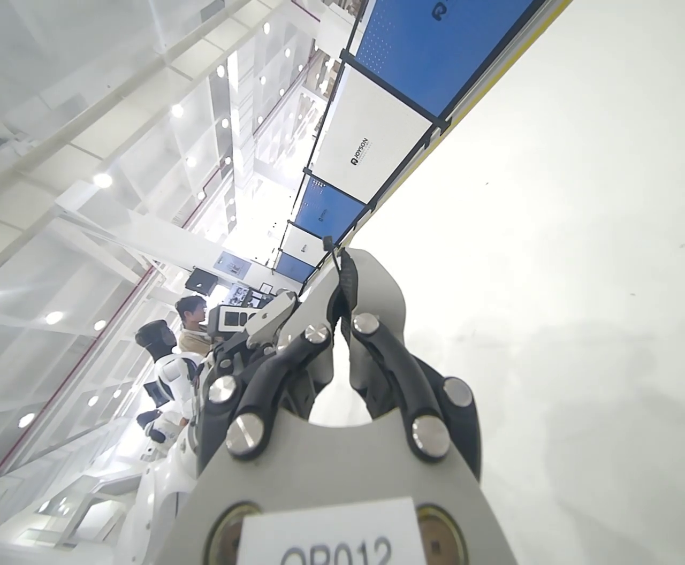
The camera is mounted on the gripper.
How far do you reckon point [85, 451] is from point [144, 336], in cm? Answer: 566.3 cm.
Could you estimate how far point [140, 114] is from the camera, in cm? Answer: 372.2 cm.
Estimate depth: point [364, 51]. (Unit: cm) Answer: 185.1 cm.
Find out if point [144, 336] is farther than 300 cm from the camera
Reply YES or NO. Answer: NO.
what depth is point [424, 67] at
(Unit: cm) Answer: 180.5 cm.
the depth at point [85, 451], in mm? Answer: 4472 mm.
